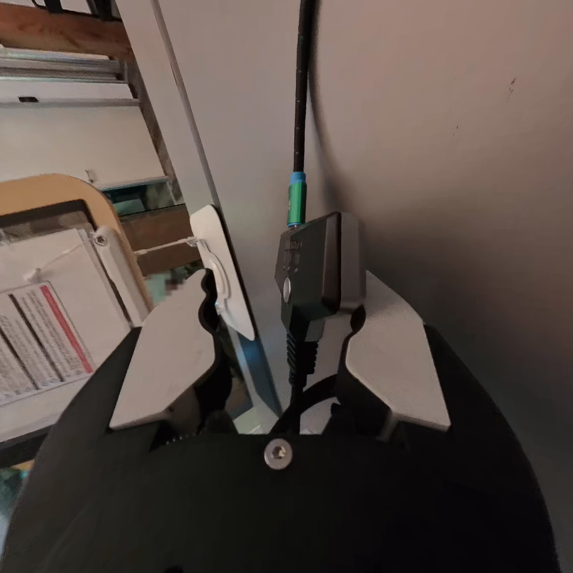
### Pixel 315,341 is how far from pixel 289,554? (in centimeters) Format: JSON
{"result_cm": 9.5}

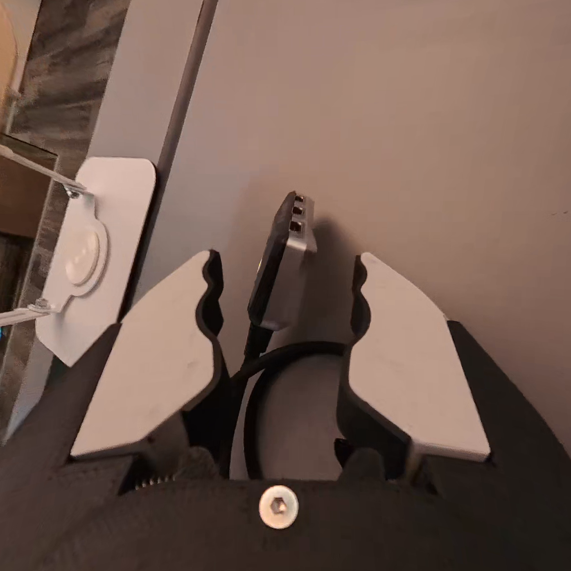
### Pixel 190,184 is how far from pixel 422,389? (in centimeters) Format: JSON
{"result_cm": 26.7}

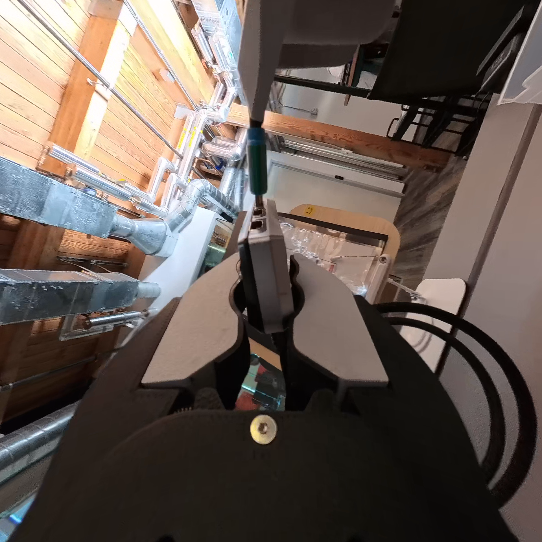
### Pixel 324,137 is how far from pixel 398,218? (in centimeters) Format: JSON
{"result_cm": 186.5}

